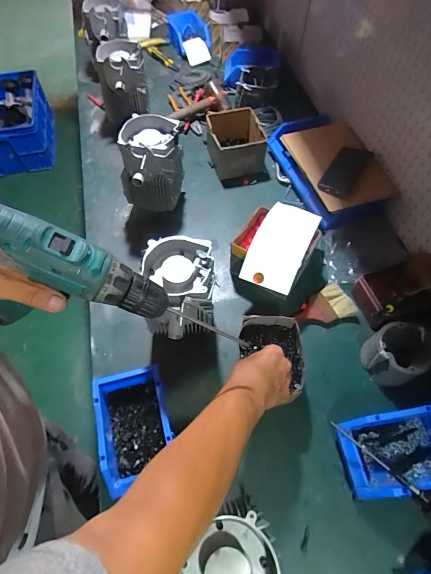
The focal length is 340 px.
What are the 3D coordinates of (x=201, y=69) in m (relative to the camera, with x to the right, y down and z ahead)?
(-0.047, -0.762, 1.197)

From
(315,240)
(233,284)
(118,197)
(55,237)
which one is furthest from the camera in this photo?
(118,197)

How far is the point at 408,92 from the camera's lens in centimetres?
72.3

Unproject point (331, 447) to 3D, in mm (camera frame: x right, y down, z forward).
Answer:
(204, 281, 601)

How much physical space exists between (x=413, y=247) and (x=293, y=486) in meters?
0.562

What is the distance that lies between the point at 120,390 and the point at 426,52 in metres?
0.849

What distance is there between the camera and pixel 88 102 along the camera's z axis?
1123 millimetres

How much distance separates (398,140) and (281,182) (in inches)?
11.37

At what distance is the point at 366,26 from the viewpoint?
851 mm

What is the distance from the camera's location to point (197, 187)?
925mm

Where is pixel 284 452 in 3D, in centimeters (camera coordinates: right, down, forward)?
(12.2, 29.3, 60.7)

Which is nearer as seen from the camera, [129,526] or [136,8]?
[129,526]

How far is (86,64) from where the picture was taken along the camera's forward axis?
1236 mm

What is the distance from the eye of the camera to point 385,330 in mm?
658

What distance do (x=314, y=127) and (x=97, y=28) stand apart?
0.706m

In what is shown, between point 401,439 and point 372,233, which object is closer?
point 401,439

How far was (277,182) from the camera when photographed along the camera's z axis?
0.934 m

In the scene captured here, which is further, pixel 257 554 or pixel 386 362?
pixel 386 362

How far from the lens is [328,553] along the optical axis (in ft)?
1.755

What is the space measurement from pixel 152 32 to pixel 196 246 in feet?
4.076

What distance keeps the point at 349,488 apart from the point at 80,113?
1.217 metres

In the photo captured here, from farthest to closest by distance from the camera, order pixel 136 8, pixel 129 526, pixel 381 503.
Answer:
1. pixel 136 8
2. pixel 381 503
3. pixel 129 526

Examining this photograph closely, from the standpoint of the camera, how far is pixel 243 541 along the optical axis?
15.67 inches
